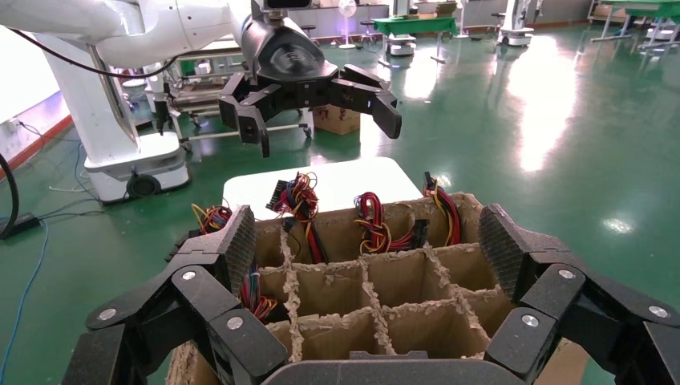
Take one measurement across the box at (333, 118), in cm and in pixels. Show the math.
Physical size ≈ 46.5 cm
Endpoints: (314, 114), (359, 125)
Apparent size = √((359 − 314)² + (125 − 114)²) = 46 px
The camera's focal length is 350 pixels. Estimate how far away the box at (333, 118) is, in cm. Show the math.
Depth = focal length × physical size ÷ apparent size = 350 × 46.5 ÷ 46 = 353.8 cm
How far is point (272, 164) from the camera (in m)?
2.952
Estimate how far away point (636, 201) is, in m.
2.411
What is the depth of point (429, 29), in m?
5.635
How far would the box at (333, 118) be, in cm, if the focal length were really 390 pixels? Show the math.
Depth = focal length × physical size ÷ apparent size = 390 × 46.5 ÷ 46 = 394.2 cm
